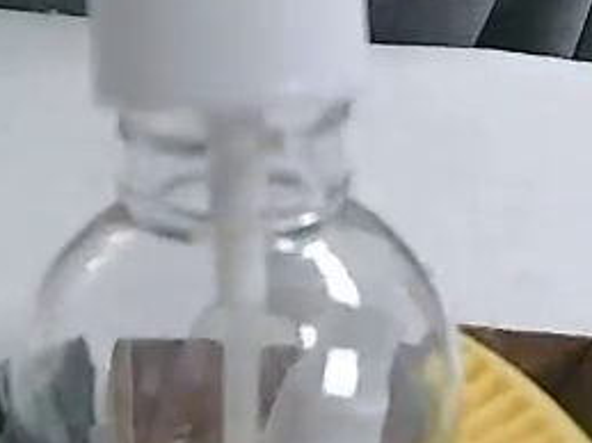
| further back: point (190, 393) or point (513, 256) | Point (513, 256). |
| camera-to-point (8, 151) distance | 38.6 centimetres. |
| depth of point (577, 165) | 44.4 centimetres. |
